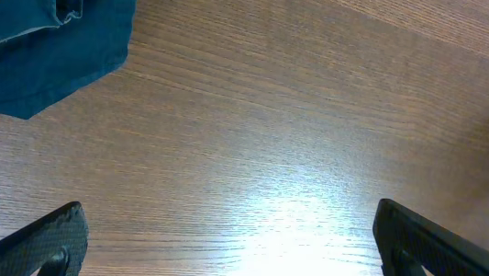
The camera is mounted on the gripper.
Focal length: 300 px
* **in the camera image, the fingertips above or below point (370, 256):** above
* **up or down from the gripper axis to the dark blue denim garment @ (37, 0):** up
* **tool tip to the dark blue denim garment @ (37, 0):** 11.1 cm
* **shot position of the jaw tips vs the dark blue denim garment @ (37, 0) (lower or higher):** lower
